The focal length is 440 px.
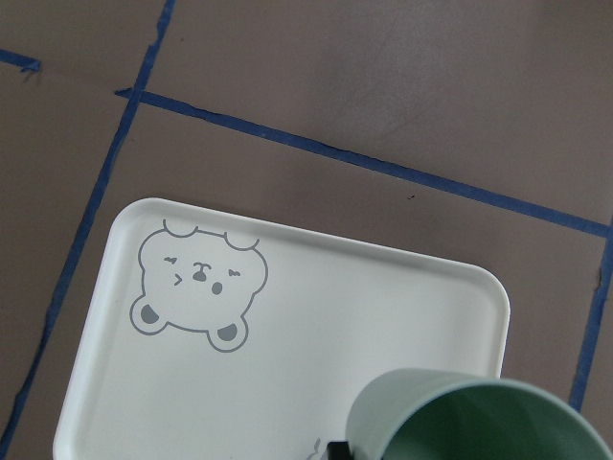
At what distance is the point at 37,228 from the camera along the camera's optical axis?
356 millimetres

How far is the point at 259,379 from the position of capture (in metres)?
0.337

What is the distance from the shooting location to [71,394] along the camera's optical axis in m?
0.333

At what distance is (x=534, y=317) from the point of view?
338 mm

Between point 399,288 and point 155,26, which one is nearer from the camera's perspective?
point 399,288

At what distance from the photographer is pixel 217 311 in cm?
34.4

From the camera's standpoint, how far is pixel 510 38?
0.368 meters

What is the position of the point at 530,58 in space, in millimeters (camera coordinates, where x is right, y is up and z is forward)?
(184, 140, 365)

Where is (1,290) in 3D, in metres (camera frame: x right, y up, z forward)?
(-0.243, -0.049, 0.350)

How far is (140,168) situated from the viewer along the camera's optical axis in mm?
360

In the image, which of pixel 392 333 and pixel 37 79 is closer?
pixel 392 333

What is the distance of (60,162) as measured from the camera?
362 mm

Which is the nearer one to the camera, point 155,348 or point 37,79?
point 155,348

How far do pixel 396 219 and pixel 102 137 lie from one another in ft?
0.817

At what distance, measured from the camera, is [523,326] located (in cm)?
33.8

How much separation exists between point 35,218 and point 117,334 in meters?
0.116

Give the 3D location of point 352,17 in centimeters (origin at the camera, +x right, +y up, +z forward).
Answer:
(3.8, 17.8, 37.3)

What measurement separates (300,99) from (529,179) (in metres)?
0.195

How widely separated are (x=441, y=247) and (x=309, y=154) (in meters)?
0.128

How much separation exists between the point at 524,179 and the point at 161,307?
303 mm

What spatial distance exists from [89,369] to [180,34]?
0.280m
